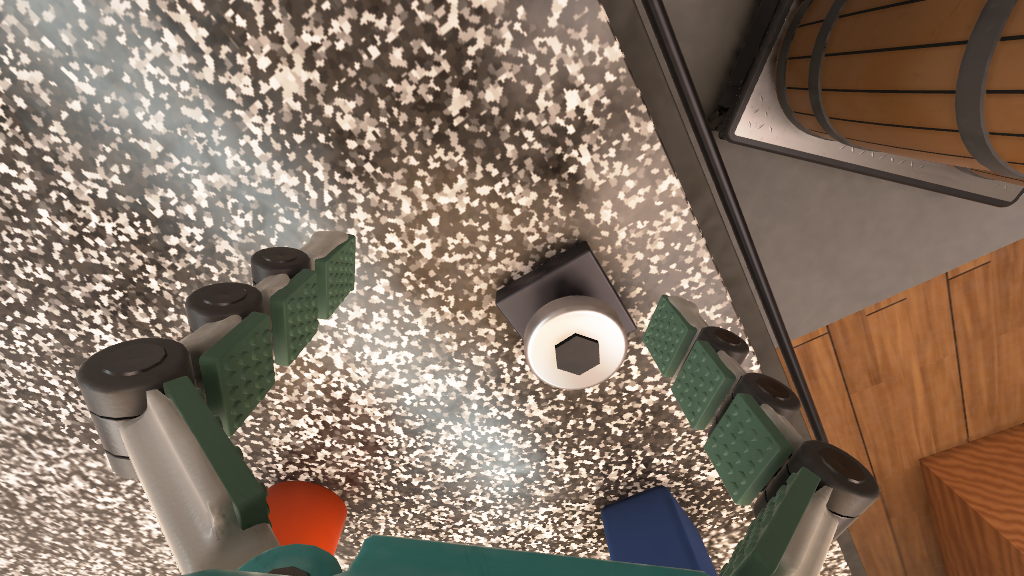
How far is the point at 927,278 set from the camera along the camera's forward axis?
51.33 inches

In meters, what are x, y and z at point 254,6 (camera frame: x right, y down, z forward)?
(-0.127, -0.138, 0.190)

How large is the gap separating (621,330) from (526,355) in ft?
0.181

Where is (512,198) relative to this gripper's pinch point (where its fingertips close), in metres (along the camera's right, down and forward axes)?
(0.001, -0.056, 0.085)

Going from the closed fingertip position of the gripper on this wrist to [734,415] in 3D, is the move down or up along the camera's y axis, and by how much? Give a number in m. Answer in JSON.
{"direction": "down", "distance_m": 0.033}

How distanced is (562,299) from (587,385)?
0.186 feet

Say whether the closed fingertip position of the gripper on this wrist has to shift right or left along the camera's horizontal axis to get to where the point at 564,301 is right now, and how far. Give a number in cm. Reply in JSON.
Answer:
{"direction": "right", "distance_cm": 3.0}

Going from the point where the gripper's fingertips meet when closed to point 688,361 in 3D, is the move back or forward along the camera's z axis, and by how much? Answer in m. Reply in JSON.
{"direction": "back", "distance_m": 0.024}

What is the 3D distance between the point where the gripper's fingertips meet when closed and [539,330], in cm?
6.9

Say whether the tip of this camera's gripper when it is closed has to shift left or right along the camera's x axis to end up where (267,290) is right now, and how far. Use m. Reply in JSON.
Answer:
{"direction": "left", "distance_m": 0.061}

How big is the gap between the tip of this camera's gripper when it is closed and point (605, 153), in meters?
0.121

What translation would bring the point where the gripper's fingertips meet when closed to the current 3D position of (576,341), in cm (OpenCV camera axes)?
(3.7, 2.8, 6.3)

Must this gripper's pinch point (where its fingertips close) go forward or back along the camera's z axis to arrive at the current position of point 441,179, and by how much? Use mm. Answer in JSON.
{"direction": "forward", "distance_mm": 80}

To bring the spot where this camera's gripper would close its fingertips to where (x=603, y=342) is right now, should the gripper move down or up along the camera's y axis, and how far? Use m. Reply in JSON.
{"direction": "down", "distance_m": 0.030}

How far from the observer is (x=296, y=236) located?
24.5 centimetres

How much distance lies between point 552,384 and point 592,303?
5.7 centimetres

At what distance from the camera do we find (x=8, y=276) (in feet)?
0.841

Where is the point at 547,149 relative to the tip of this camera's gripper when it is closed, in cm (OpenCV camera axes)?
(2.1, -8.1, 7.2)

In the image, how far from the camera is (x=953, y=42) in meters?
0.512

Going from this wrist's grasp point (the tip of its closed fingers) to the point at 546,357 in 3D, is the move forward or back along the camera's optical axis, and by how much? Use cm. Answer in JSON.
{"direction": "forward", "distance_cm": 7.2}
